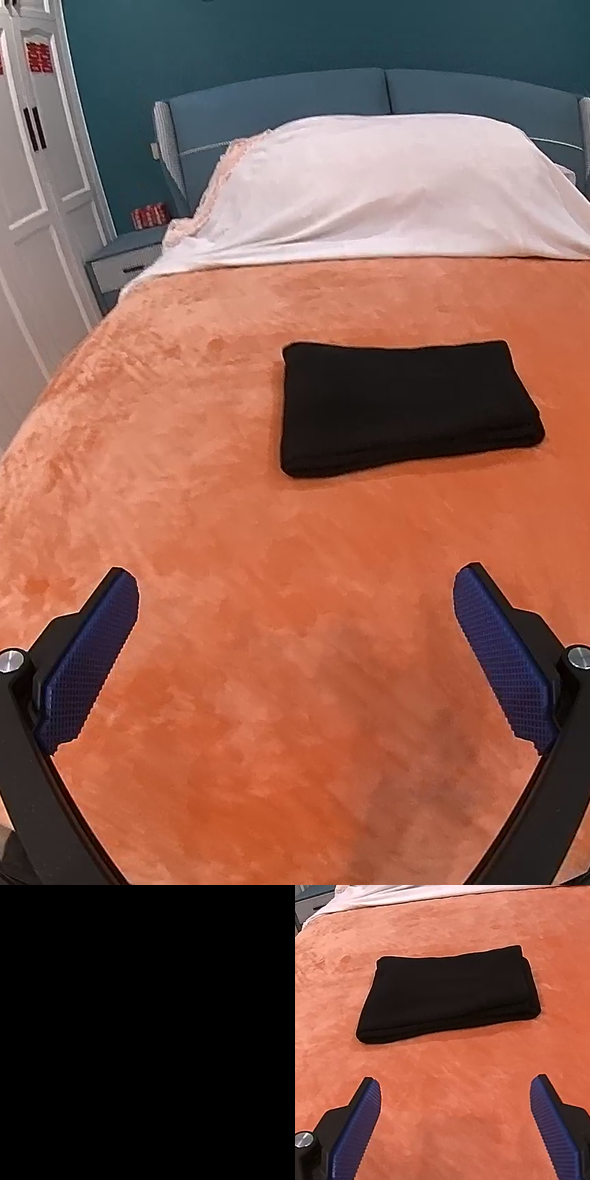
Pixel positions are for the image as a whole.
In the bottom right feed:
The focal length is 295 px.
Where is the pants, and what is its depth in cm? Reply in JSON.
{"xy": [449, 994], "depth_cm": 50.5}
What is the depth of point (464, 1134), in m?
0.333
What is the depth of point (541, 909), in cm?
81.9
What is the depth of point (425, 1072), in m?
0.423
